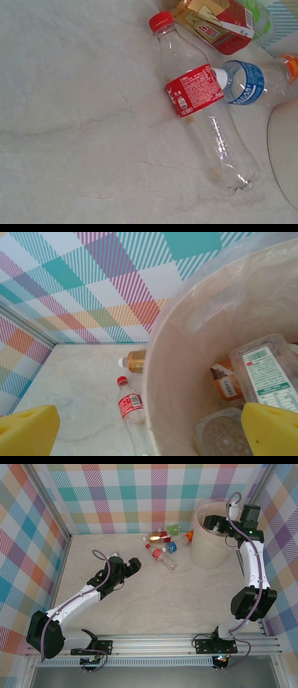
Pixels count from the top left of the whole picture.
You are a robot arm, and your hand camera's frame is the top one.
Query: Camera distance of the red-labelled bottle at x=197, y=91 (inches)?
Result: 13.1
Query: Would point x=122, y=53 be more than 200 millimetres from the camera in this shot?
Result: yes
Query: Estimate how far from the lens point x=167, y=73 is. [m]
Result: 0.363
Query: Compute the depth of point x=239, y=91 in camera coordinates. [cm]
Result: 39.7
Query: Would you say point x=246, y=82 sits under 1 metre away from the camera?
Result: yes
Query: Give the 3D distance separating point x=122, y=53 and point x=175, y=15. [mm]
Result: 103
